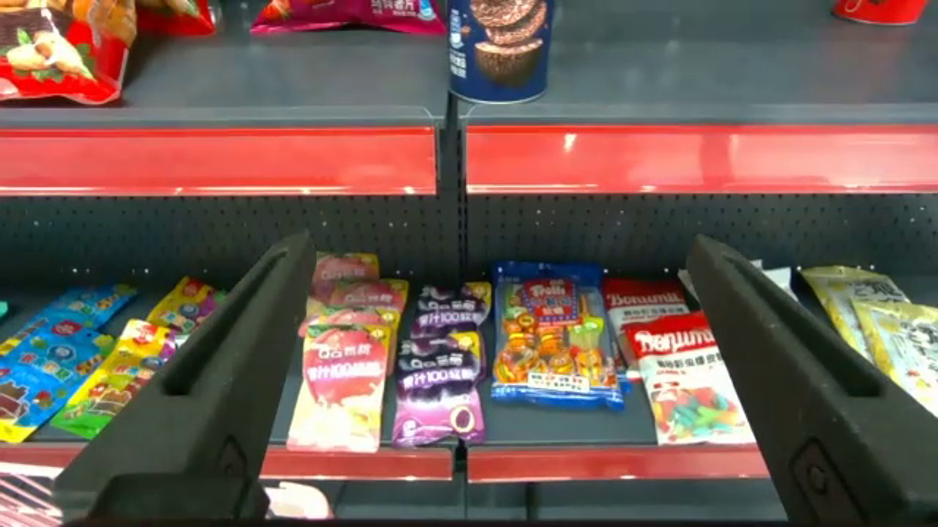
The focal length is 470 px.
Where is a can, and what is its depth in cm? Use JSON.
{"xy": [500, 28], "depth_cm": 26.8}
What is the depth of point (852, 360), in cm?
8.3
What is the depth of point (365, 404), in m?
0.584
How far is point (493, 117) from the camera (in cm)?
27.8
